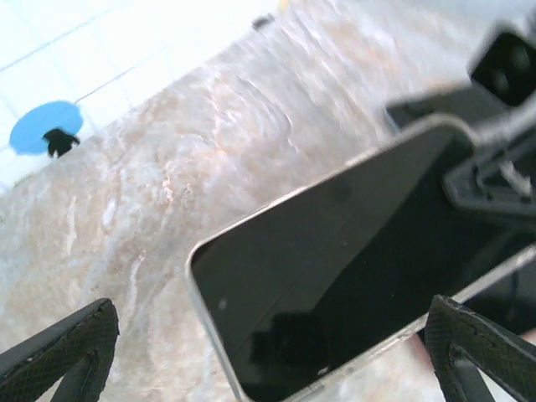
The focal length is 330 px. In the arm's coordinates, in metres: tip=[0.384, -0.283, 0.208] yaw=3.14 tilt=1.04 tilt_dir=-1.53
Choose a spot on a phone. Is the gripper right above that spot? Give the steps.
Phone: pixel (311, 285)
Where the gripper would land: (279, 338)
Offset right in the image ≈ 0.014 m
Offset up in the image ≈ 0.020 m
Image right, in the arm's axes = (cos(yaw), sin(yaw)) = (cos(3.14), sin(3.14)) = (-1.000, 0.002)
Image up, in the arm's axes = (-sin(yaw), cos(yaw)) = (-0.002, -1.000)
Move = offset right * image right + offset up * image up = 0.014 * (-1.000, 0.002) + 0.020 * (-0.002, -1.000) = (-0.014, -0.020) m
New position = tip + move = (0.384, -0.283) + (-0.014, -0.020) = (0.370, -0.303) m
Length of the move = sqrt((-0.014)^2 + (-0.020)^2) = 0.024 m
Lined up (within 0.02 m)? 0.024 >= 0.02, so no
